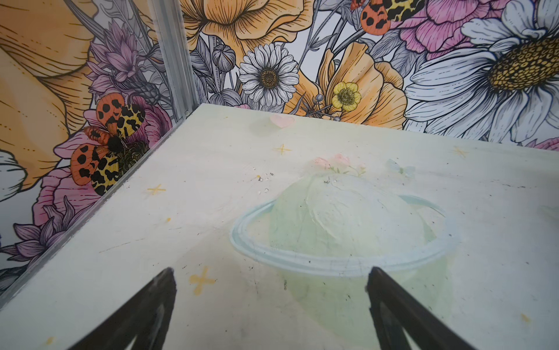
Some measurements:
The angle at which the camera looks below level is 43°.
